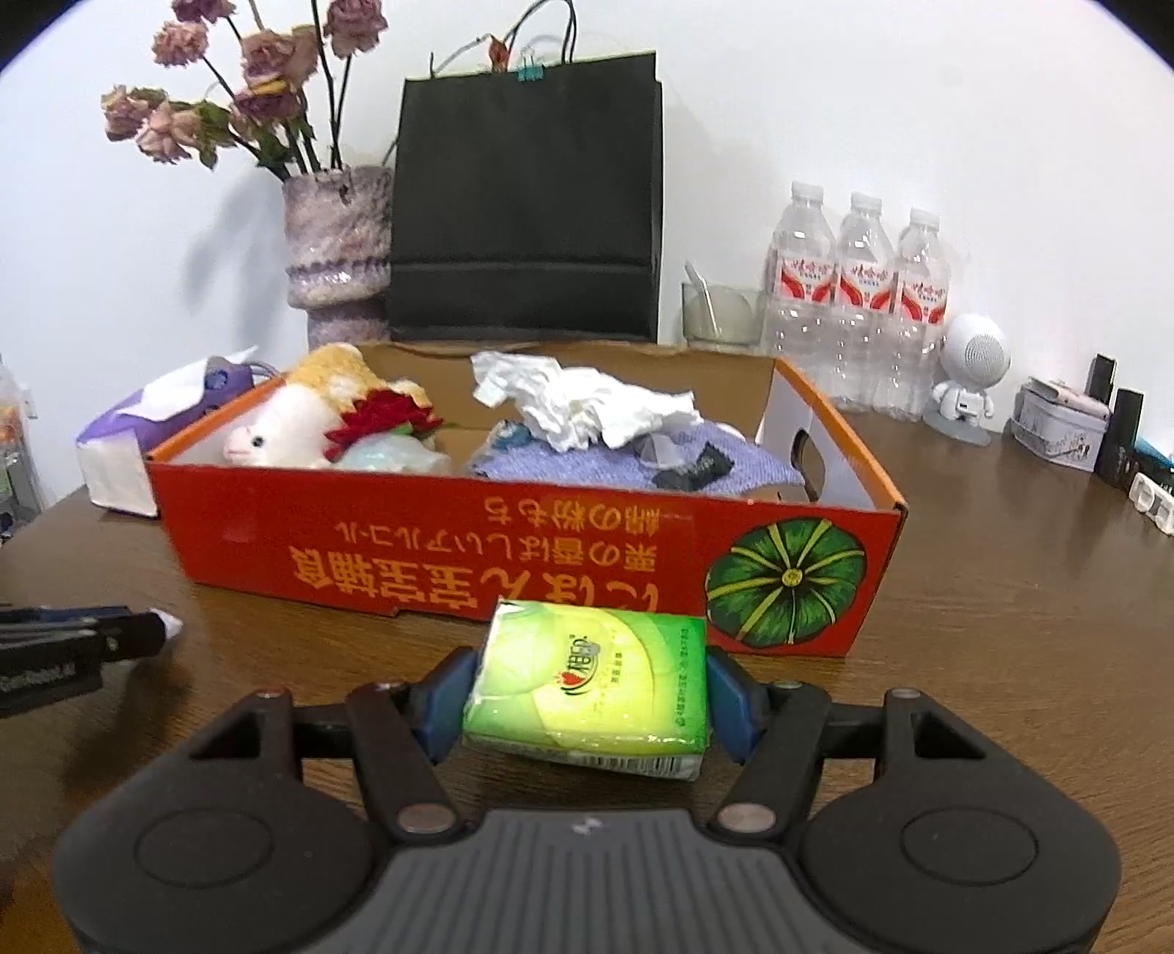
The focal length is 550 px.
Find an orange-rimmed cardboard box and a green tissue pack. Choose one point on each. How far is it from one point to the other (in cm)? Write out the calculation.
Orange-rimmed cardboard box: at (784, 571), depth ≈ 18.3 cm
Green tissue pack: at (572, 684), depth ≈ 12.9 cm
Offset in the image plane ≈ 7.6 cm
Depth offset = 18.3 - 12.9 = 5.4 cm
Straight-line distance = √(offset in the image plane² + depth offset²) = √(7.6² + 5.4²) = 9.3 cm
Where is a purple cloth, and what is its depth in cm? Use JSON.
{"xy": [536, 461], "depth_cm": 24.0}
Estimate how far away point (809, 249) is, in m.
0.438
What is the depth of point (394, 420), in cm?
25.7
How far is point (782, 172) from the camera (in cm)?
44.4
